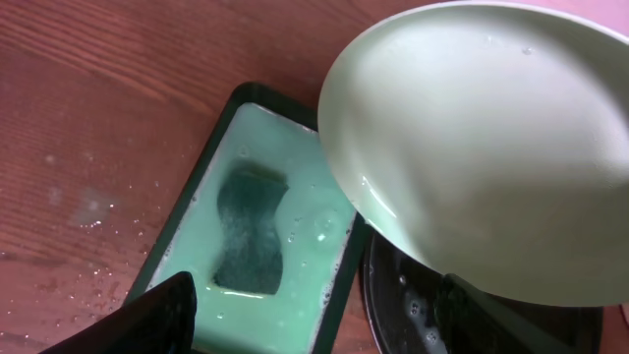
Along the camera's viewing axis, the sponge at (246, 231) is 32 cm out.
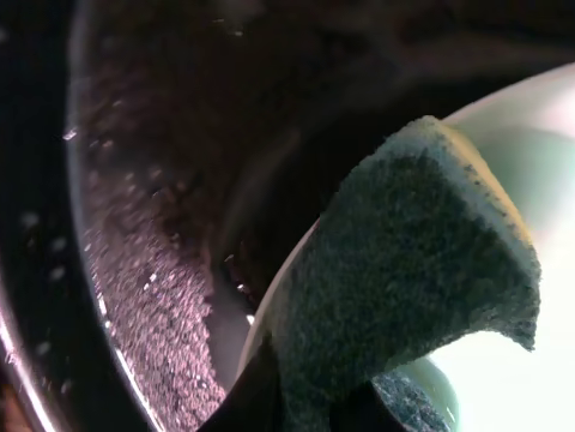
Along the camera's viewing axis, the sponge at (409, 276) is 7 cm out.
